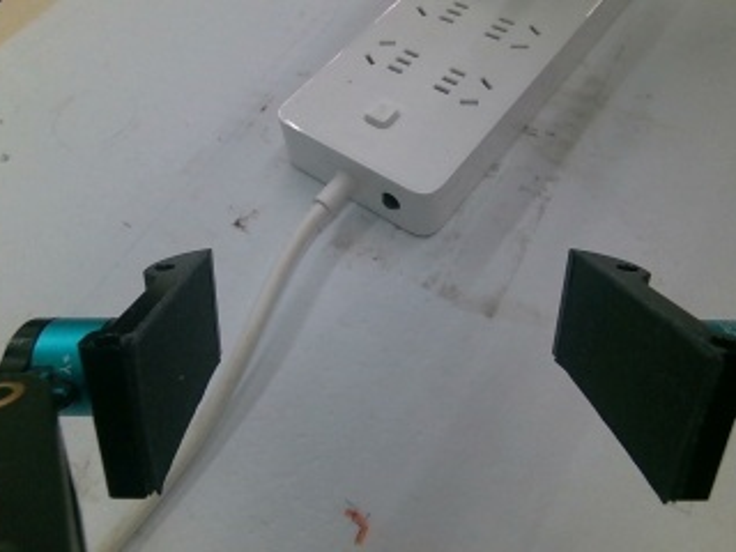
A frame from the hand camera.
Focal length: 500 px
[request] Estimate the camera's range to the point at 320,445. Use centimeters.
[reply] 17.8 centimeters
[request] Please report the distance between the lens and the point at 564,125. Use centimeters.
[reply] 24.4 centimeters
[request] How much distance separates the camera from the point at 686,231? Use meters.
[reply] 0.211 meters
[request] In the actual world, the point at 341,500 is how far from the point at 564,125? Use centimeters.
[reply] 19.6 centimeters
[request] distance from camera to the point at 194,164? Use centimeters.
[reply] 25.3 centimeters
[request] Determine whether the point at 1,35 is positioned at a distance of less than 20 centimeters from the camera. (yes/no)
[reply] no
